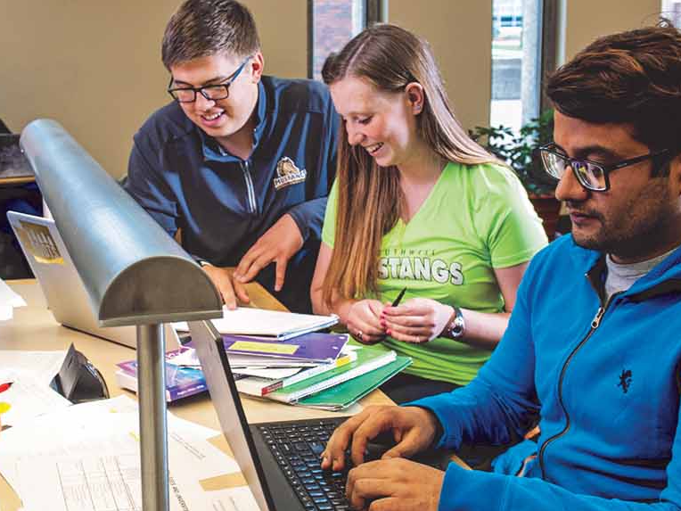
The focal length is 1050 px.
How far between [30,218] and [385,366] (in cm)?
73

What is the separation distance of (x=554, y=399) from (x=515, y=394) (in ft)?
0.58

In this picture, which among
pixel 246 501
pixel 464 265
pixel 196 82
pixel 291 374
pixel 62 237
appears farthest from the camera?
pixel 196 82

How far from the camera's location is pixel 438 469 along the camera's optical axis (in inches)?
54.4

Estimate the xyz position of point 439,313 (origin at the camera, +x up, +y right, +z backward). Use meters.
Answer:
(-0.10, 0.18, -1.94)

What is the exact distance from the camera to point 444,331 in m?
1.96

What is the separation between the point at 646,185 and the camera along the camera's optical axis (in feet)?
4.23

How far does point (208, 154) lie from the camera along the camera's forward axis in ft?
8.84

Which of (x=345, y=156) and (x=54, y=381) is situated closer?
(x=54, y=381)

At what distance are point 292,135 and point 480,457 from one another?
4.51ft

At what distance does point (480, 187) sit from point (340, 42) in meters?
4.82

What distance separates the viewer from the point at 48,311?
2.34 m

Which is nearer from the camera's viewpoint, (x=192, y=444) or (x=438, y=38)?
(x=192, y=444)

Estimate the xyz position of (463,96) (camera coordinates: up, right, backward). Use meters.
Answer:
(1.03, 0.79, -7.00)

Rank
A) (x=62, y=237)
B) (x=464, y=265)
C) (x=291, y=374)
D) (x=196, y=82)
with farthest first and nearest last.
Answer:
(x=196, y=82)
(x=464, y=265)
(x=291, y=374)
(x=62, y=237)

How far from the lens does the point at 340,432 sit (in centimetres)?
138

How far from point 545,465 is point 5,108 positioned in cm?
524

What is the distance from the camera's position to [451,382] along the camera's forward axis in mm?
2017

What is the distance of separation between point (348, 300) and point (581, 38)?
543 centimetres

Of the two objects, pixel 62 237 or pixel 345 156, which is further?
pixel 345 156

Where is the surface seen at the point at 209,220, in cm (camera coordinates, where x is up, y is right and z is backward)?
(9, -34, -274)

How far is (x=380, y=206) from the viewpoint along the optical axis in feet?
7.15

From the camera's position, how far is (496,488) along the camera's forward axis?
1.17 metres
